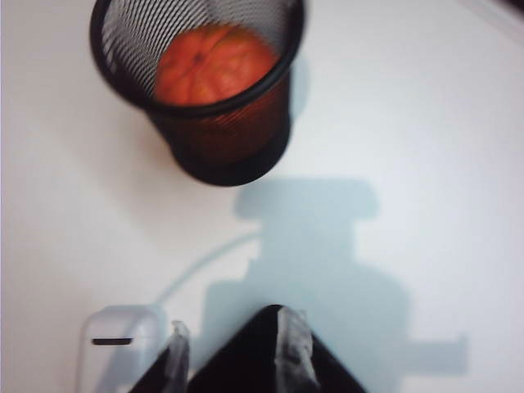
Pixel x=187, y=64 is 7 cm above the work surface.
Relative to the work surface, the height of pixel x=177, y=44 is 7 cm.
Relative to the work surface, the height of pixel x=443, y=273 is 0 cm.
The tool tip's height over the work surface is 13 cm.
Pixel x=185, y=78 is 7 cm above the work surface.
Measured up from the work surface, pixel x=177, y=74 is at 7 cm.
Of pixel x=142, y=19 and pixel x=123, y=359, pixel x=123, y=359 is lower.
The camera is 23 cm above the work surface.
